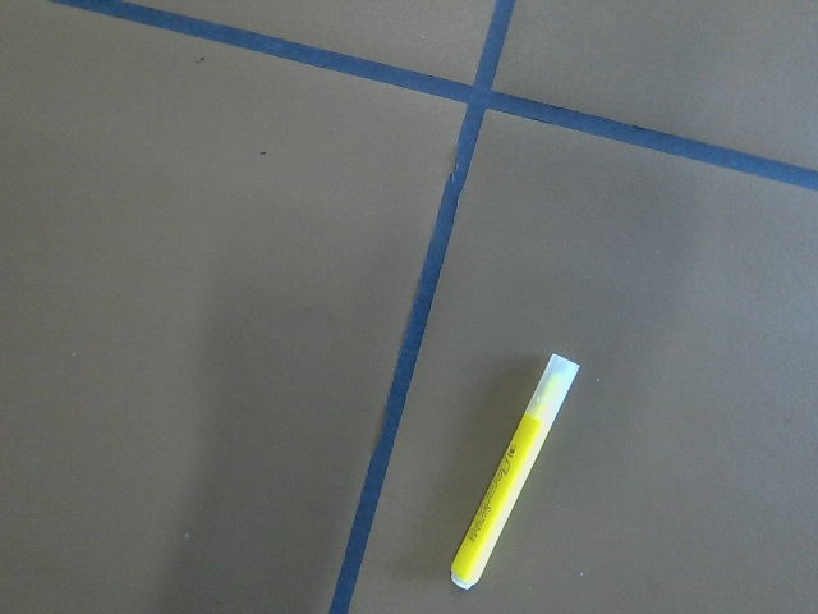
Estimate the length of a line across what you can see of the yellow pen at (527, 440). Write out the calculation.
Physical size ≈ 13.4 cm
Edges: (458, 586), (565, 360)
Apparent size = sqrt((565 - 458)^2 + (586 - 360)^2) = 250 px
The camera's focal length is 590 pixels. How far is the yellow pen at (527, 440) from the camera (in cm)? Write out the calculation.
Distance = focal length * physical size / apparent size = 590 * 13.4 / 250 = 31.6 cm
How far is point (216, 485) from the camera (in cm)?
33.1
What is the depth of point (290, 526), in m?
0.329
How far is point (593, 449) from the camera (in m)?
0.322
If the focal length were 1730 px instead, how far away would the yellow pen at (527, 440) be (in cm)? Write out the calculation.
Distance = focal length * physical size / apparent size = 1730 * 13.4 / 250 = 92.7 cm
